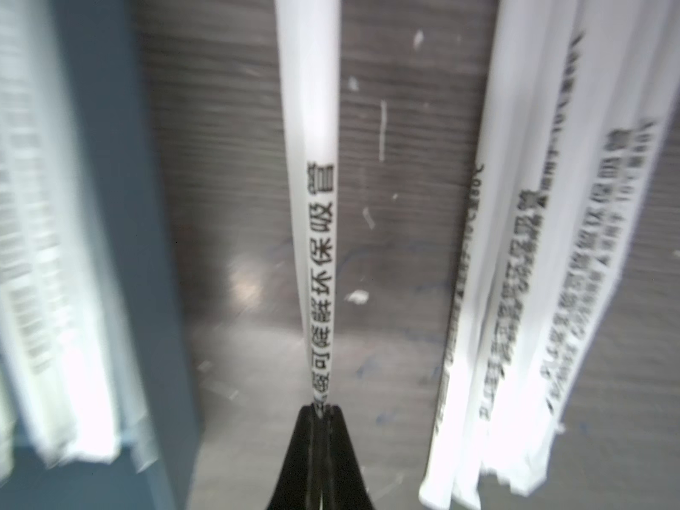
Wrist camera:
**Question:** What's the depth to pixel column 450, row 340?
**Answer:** 11.7 centimeters

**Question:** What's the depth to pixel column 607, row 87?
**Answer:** 8.6 centimeters

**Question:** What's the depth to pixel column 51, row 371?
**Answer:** 10.2 centimeters

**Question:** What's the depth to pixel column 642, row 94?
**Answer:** 8.6 centimeters

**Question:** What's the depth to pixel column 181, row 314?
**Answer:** 10.9 centimeters

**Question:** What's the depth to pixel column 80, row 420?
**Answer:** 11.0 centimeters

